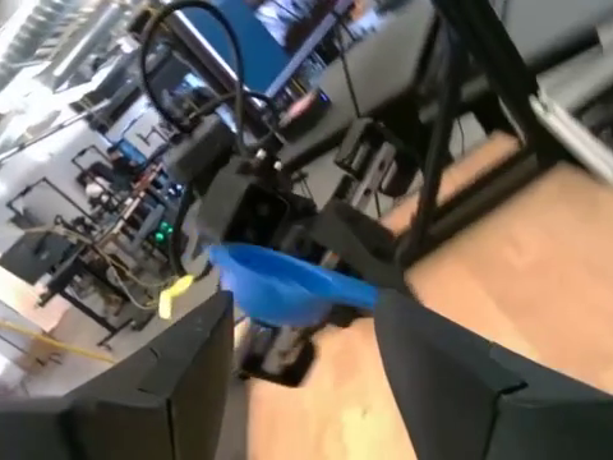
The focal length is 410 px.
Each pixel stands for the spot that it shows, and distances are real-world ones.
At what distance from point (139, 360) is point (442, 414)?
5.3 cm

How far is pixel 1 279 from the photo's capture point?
3.748 metres

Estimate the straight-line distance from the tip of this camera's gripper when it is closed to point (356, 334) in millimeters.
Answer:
542

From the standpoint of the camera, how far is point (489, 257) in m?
0.568

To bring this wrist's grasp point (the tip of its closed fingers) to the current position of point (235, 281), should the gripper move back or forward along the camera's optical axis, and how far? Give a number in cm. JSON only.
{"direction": "forward", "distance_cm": 5.6}

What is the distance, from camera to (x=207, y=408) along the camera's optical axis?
6.9 cm

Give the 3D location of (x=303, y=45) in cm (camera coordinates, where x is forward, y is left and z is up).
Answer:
(125.4, 1.2, 55.7)

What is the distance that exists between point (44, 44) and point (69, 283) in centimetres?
233.3

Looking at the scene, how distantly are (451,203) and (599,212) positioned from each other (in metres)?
0.206

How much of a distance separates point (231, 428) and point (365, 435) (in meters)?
0.229

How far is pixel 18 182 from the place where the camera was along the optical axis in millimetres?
4102

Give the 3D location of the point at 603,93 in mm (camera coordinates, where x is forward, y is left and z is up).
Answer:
(617, -418, 192)

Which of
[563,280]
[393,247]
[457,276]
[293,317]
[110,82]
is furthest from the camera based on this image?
[110,82]

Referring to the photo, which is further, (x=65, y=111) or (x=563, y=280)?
(x=65, y=111)

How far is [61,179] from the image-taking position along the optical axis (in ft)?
14.072

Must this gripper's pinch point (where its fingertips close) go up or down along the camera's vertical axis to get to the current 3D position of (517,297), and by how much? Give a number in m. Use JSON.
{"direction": "down", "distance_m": 0.057}

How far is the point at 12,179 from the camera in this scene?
4080mm

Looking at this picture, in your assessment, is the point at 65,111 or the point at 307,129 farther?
the point at 65,111

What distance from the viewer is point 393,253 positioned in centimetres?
25.9

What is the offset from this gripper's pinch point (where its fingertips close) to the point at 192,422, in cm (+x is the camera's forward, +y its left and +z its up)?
(-5.0, 1.8, -0.8)

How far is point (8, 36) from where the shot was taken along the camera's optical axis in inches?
135.37

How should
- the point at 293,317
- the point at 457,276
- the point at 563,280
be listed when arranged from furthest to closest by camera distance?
the point at 457,276
the point at 563,280
the point at 293,317

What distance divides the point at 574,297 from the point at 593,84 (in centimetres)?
35.8

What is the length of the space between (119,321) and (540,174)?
14.426 ft

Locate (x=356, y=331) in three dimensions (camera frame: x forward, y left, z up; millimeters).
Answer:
(634, -75, -154)

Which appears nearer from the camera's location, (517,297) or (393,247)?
(393,247)

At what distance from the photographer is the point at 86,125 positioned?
448.3 cm
